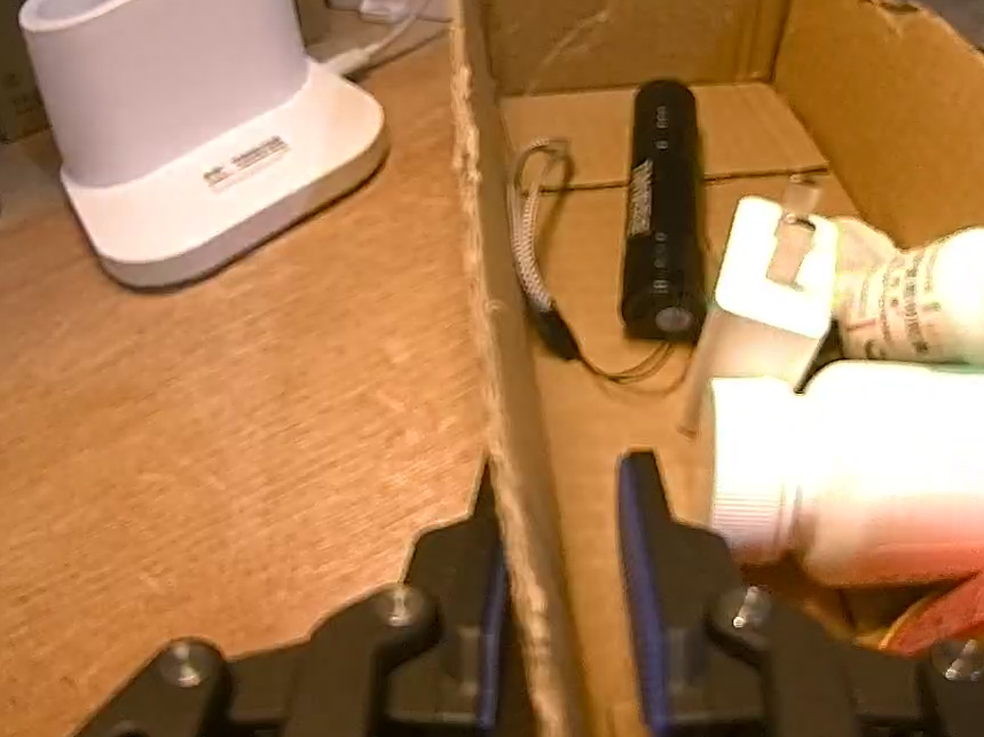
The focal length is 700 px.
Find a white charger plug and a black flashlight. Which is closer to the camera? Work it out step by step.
White charger plug: pixel (768, 279), depth ≈ 12.7 cm
Black flashlight: pixel (660, 205), depth ≈ 17.4 cm
Depths: 12.7 < 17.4
Closer to the camera: white charger plug
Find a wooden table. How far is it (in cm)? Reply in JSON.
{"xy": [132, 453], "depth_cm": 14.3}
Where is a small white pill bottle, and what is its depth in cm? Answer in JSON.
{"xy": [979, 292], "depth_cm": 11.5}
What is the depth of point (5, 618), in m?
0.11
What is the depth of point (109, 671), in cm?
10.8
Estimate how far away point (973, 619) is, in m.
0.09
